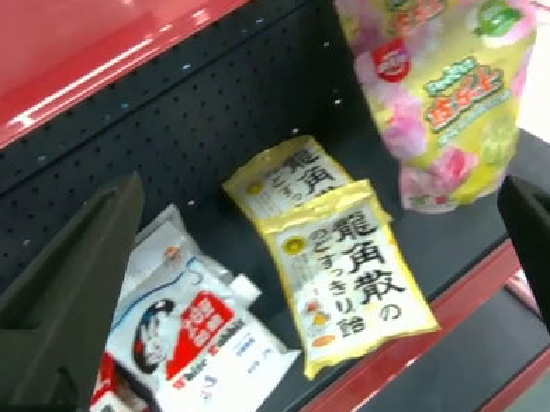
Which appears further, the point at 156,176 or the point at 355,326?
the point at 156,176

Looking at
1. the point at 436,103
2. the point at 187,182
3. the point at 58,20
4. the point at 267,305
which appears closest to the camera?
the point at 58,20

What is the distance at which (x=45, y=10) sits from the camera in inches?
4.66

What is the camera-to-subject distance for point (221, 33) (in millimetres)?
501

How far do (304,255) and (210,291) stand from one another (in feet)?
0.348

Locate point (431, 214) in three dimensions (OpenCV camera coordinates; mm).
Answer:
(176, 10, 515)

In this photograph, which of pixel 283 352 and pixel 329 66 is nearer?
pixel 283 352

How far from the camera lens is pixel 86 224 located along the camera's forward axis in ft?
0.342

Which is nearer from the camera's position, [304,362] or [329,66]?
[304,362]

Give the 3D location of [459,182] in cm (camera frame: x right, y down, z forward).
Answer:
(19.3, -2.4, 47.8)

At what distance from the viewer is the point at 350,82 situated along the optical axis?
2.045ft

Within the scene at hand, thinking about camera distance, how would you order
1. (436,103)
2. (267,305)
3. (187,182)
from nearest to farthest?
(436,103) → (267,305) → (187,182)

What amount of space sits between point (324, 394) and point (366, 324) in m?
0.077

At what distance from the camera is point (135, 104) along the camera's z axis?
496 millimetres

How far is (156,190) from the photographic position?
22.32 inches

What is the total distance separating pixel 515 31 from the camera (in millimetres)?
410

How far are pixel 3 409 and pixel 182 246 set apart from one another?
0.454m

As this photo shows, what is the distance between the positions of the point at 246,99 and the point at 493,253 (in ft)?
1.076

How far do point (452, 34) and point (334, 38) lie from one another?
0.189m

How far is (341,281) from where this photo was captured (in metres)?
0.466

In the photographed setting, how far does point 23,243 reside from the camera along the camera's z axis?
0.514m

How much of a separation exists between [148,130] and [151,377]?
26.1 centimetres

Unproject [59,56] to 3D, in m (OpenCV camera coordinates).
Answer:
(-0.056, -0.039, 0.122)
